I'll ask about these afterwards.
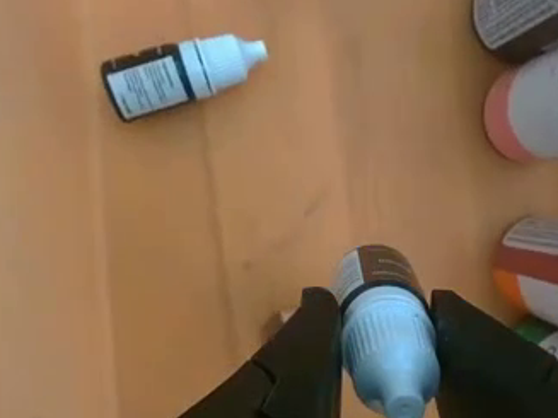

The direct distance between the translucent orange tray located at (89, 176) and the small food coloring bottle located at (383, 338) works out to 0.128 meters.
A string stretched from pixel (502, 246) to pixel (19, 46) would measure 0.171 meters.
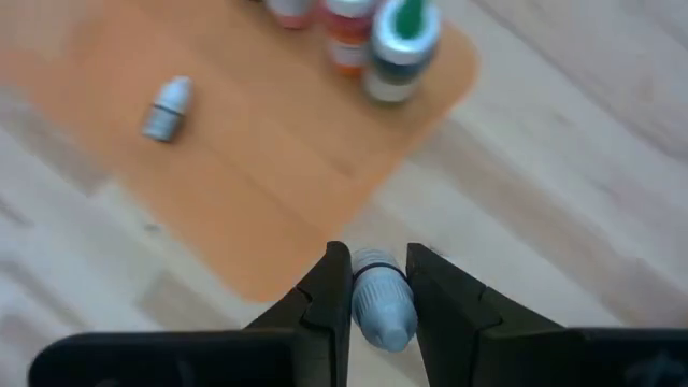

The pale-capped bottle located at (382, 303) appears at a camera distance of 0.086 meters.
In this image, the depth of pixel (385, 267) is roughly 0.100 meters.
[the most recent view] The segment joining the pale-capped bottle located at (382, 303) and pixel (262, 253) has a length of 0.187 meters.
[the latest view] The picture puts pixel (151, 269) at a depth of 0.262 meters.
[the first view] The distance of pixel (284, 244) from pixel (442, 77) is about 0.080 meters.
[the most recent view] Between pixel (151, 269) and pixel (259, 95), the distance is 0.154 meters.
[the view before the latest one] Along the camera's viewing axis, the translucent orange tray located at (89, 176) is 0.185 meters out.
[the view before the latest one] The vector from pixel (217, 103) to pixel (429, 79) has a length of 0.073 meters.
